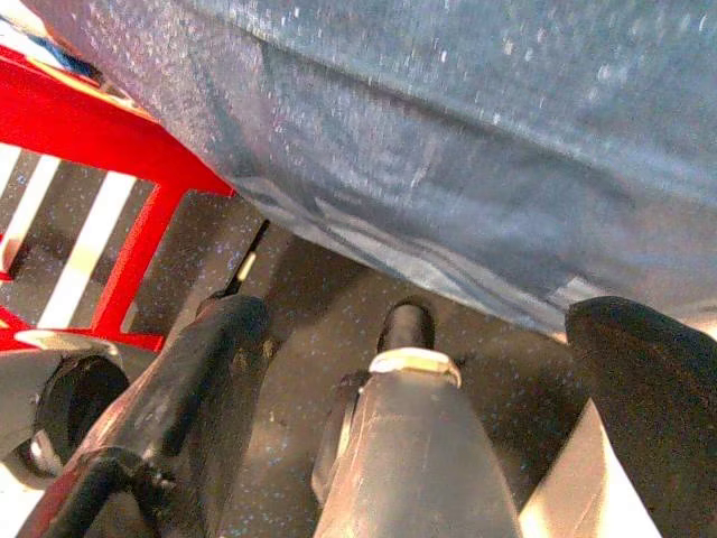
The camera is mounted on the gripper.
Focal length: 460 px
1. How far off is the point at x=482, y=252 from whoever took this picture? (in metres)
0.210
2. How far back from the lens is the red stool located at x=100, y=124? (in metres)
0.440
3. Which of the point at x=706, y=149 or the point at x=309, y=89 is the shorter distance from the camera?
point at x=706, y=149
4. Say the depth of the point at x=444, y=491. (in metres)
0.145
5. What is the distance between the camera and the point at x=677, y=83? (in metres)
0.090
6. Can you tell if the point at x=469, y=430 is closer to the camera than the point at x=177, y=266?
yes
